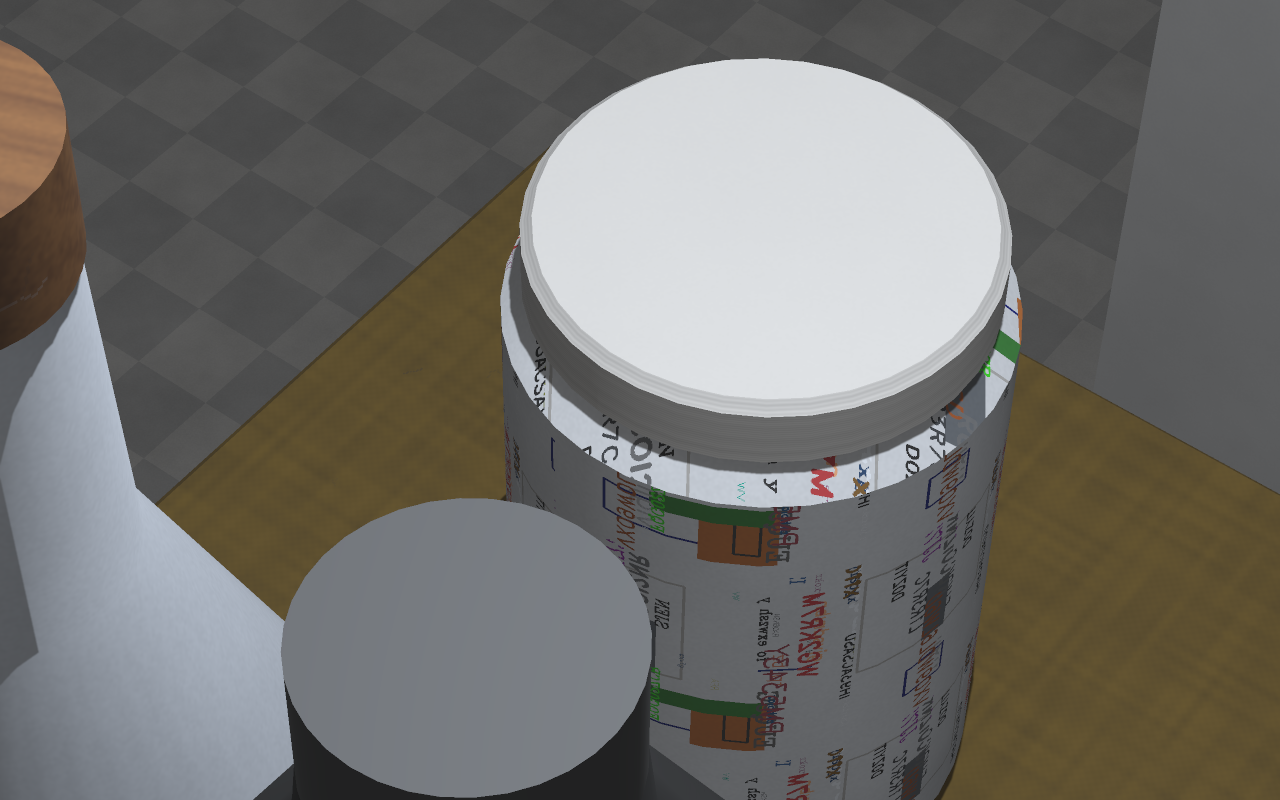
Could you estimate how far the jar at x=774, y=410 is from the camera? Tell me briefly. That's 51.3 cm.
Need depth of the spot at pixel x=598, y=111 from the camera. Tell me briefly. About 55.3 cm from the camera.
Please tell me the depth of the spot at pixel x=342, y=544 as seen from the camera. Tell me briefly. The spot at pixel x=342, y=544 sits about 27.4 cm away.
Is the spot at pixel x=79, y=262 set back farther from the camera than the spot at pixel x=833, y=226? nope
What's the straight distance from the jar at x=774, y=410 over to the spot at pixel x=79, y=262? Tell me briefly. Around 20.0 cm, point to point.
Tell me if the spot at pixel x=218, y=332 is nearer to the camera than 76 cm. nope
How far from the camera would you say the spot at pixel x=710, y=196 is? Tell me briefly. Depth: 54.1 cm.
